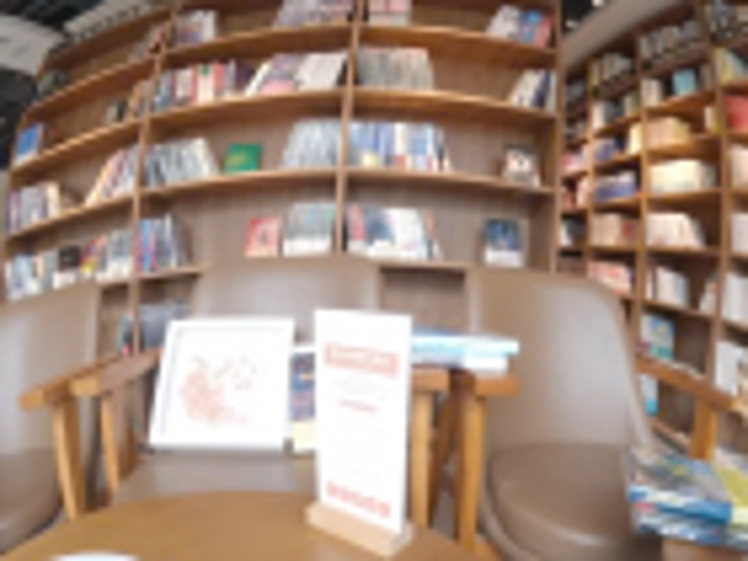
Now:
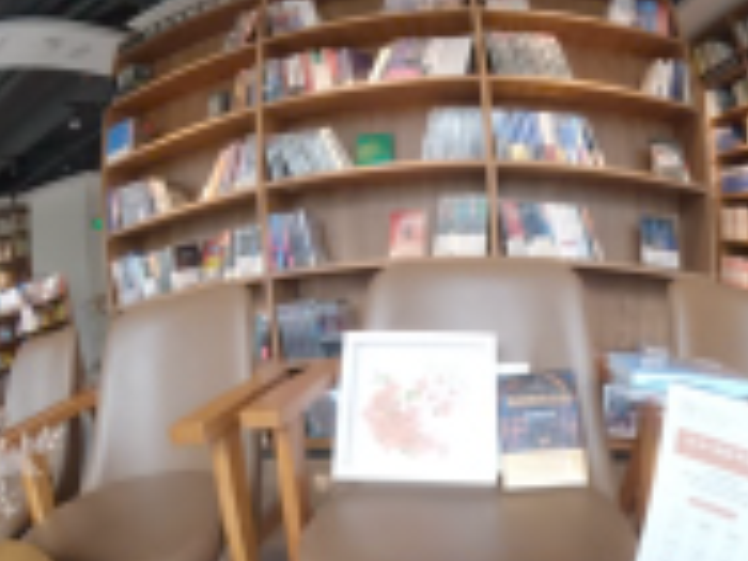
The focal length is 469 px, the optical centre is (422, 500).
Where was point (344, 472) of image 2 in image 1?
[159, 440]
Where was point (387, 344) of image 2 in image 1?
[203, 329]
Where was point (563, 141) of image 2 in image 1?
[414, 149]
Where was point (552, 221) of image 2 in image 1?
[394, 225]
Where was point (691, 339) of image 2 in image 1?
[483, 317]
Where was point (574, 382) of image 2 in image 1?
hidden
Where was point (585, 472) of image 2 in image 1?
hidden
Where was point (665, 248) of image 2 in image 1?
[507, 249]
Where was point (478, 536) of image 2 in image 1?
[252, 486]
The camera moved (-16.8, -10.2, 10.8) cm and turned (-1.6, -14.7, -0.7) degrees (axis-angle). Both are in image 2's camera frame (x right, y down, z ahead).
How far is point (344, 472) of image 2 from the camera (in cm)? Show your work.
In image 1: (159, 440)
Lens distortion: too large to triangulate
Depth ≈ 85.7 cm
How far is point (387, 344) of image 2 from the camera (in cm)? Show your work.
In image 1: (203, 329)
Lens distortion: too large to triangulate
Depth ≈ 88.2 cm
